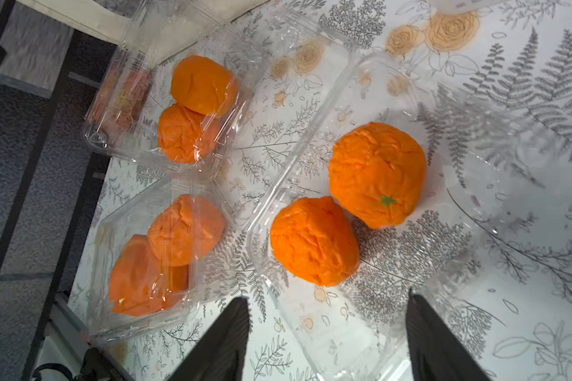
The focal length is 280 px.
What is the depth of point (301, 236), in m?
0.178
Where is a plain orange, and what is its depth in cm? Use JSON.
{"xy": [312, 239], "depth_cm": 17.4}
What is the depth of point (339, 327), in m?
0.217
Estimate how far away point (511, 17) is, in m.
0.204
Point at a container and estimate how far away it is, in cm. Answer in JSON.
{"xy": [345, 320], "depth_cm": 21.5}
